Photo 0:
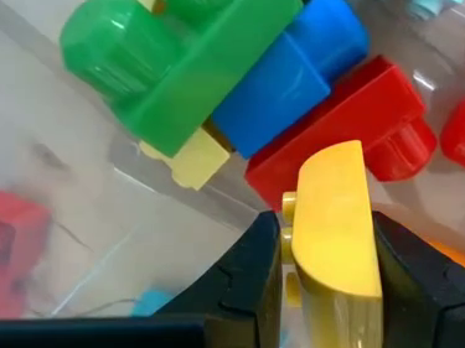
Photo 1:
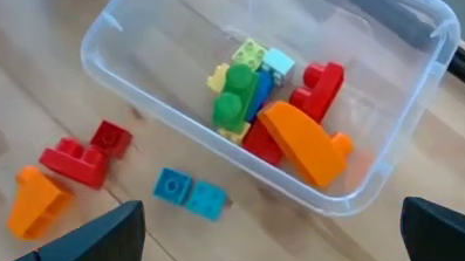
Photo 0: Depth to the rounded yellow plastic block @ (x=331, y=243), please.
89 mm

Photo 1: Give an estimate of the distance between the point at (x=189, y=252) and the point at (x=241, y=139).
129 mm

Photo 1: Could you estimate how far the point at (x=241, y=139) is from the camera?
398 mm

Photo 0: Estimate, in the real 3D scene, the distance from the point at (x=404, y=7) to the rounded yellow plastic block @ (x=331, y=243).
107 mm

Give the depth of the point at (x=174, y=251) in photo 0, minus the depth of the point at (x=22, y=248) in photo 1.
-212 mm

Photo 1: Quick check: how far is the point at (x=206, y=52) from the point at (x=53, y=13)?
214 mm

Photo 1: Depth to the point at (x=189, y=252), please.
393 mm

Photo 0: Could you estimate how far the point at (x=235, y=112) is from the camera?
137 mm

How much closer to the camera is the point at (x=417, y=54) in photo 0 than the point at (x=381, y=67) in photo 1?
288 mm

